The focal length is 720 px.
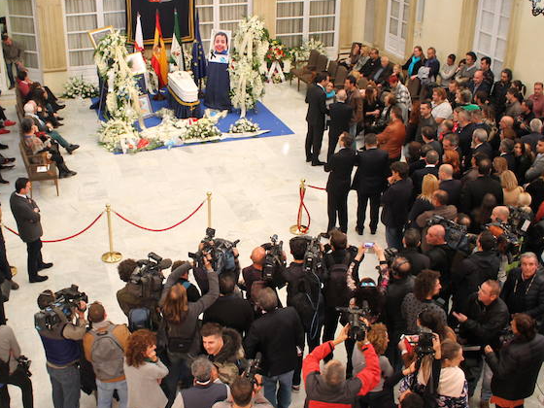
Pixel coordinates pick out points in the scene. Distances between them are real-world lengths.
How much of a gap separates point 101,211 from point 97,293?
2.44 m

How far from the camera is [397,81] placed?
44.8 ft

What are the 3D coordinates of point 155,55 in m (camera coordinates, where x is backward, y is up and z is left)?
(-15.47, 3.25, 2.54)

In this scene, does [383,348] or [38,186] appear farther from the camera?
[38,186]

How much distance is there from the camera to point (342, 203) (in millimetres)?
10096

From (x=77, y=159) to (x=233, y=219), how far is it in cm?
380

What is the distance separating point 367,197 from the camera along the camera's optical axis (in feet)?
33.3

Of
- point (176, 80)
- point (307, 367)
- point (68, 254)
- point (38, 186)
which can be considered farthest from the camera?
point (176, 80)

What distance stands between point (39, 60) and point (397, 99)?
28.5 feet

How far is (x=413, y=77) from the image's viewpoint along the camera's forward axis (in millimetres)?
14023

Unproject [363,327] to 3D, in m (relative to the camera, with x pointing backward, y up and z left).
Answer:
(-5.72, -0.97, -0.71)

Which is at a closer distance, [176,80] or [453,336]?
[453,336]

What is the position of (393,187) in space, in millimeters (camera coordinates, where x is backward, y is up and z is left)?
(-9124, 217, -1522)

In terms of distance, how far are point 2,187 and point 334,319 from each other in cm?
688

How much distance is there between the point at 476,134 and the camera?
9.96 metres

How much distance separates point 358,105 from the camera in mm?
13032

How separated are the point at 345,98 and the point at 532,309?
5.93 meters

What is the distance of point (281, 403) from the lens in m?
6.80

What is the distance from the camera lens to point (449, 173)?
8.82 m

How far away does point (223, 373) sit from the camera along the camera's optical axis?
5.59 meters

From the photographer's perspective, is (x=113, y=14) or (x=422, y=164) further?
(x=113, y=14)

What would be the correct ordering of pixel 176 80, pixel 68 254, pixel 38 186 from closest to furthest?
pixel 68 254 → pixel 38 186 → pixel 176 80

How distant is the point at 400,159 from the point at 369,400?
6.25 m
